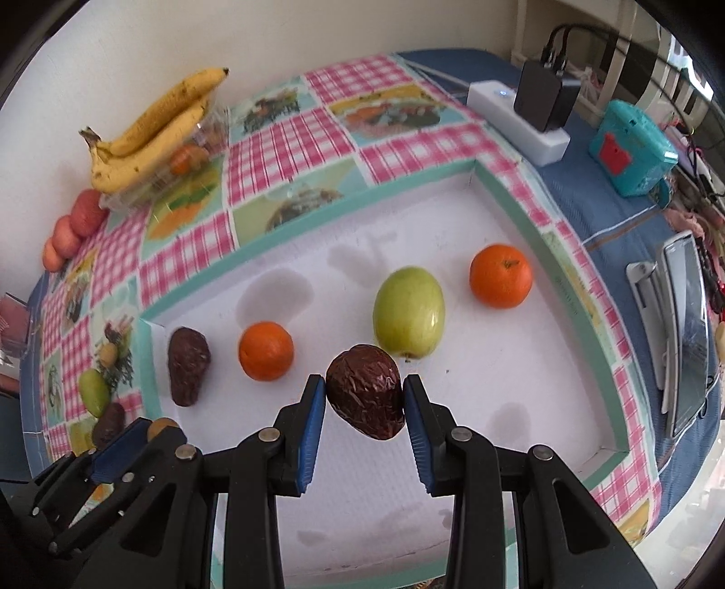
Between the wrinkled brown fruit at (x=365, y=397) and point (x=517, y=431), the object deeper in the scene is point (x=517, y=431).
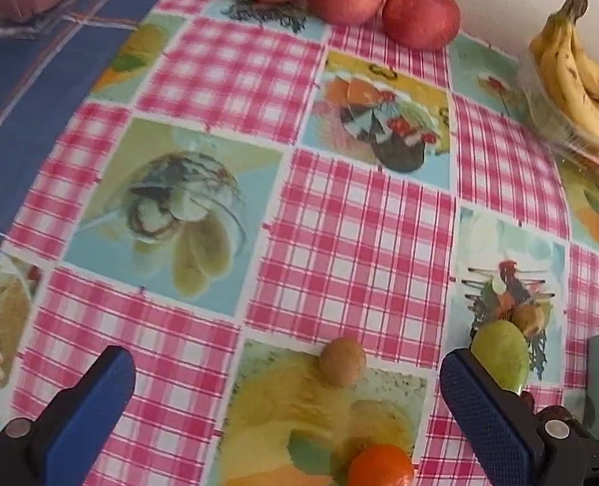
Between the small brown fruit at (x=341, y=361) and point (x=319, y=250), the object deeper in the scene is point (x=319, y=250).
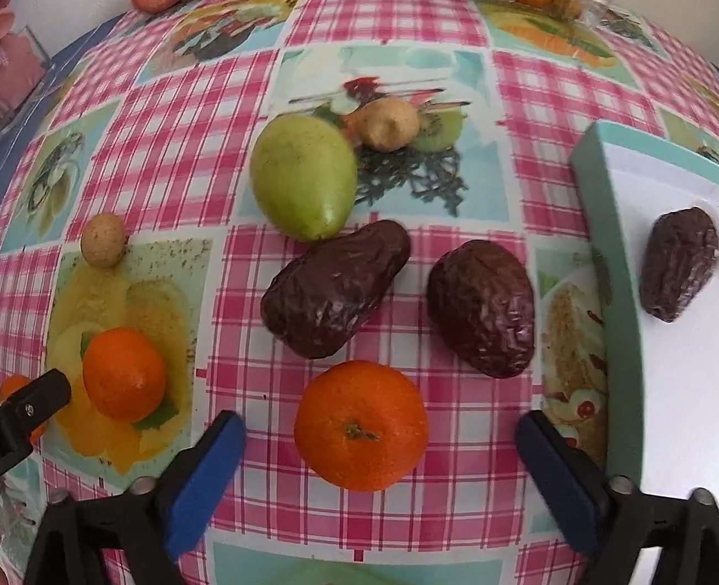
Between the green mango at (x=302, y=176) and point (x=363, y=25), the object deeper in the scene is point (x=363, y=25).
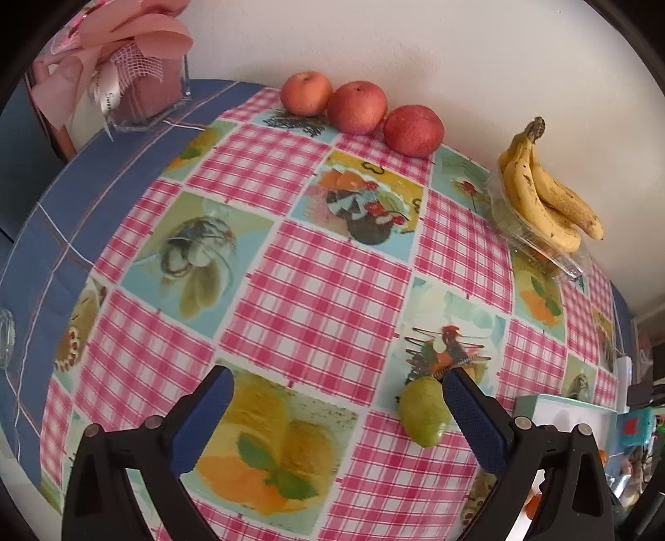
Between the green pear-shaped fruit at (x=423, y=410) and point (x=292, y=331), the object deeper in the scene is point (x=292, y=331).
